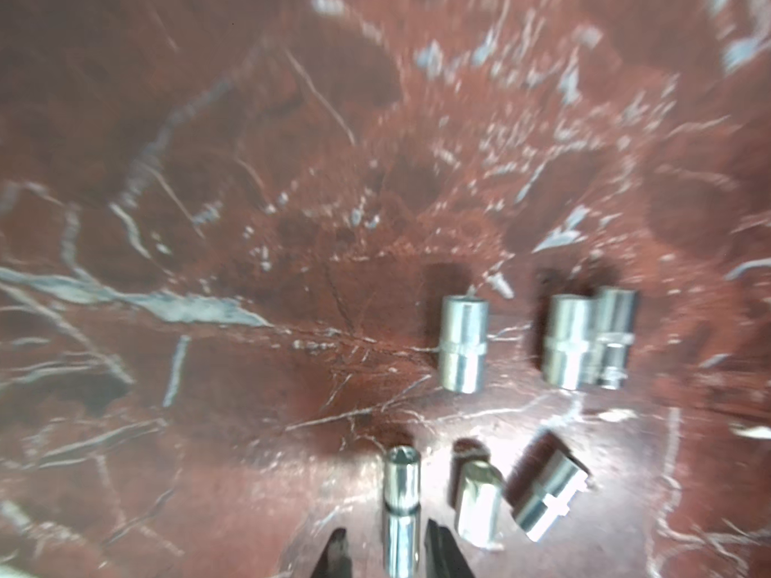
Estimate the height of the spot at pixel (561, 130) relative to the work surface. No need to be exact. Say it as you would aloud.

Zero centimetres.

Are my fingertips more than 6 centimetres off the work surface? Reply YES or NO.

NO.

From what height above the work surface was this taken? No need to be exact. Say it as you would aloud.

Eleven centimetres.

